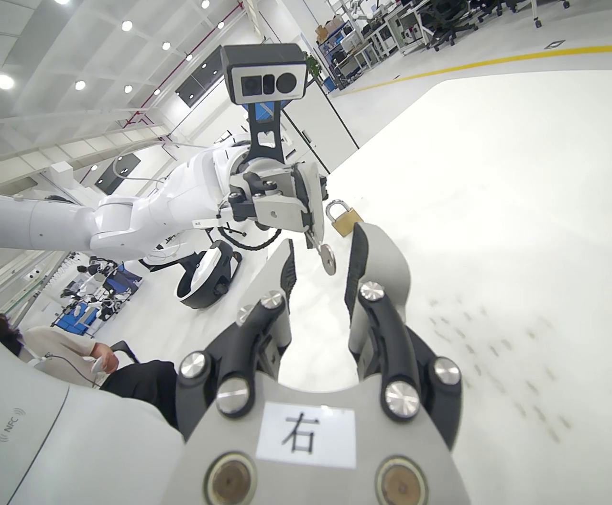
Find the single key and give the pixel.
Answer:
[327,255]

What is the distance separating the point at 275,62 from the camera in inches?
6.83

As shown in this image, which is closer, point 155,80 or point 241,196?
point 241,196

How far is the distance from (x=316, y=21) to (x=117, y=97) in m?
4.972

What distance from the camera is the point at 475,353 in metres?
0.164

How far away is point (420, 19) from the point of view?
3791 millimetres

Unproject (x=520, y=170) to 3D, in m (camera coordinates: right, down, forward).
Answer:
(0.229, -0.076, 0.240)

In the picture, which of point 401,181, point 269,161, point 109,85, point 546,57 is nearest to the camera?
point 269,161

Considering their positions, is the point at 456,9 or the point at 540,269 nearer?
the point at 540,269

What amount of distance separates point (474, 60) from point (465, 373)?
3.516 metres

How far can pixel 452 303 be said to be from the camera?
7.88 inches

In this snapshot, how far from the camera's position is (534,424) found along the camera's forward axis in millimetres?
119

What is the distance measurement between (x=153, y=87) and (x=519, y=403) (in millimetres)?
8184

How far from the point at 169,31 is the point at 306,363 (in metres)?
7.061

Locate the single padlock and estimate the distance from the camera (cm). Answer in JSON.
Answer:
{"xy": [345, 222], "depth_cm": 37.7}

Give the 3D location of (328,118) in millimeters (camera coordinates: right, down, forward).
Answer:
(166, -1167, 2174)

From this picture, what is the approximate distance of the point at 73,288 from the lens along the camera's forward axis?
4.130 m

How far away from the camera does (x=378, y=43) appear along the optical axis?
16.796 ft

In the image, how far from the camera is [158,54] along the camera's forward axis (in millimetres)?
4856
